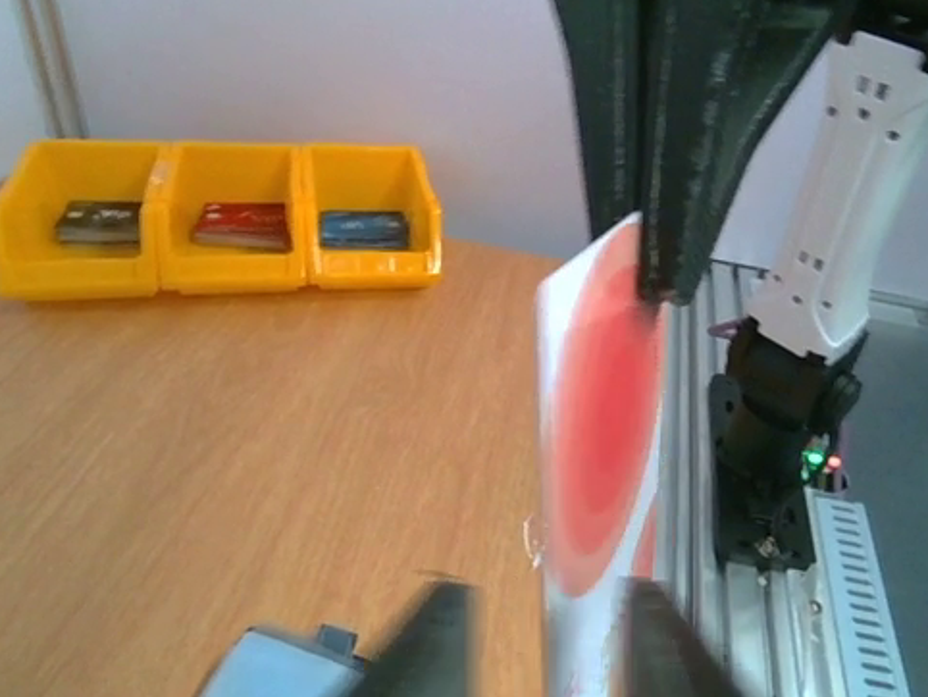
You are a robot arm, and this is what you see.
With respect to the gripper tips, the lateral displacement of the thin card at column 597, row 334 is 0.6 cm right.
The tool-frame vertical offset from the gripper line to the thin card at column 597, row 334 comes out to 3.1 cm up.
The camera sees the thin card at column 597, row 334 at a depth of 9.9 cm.
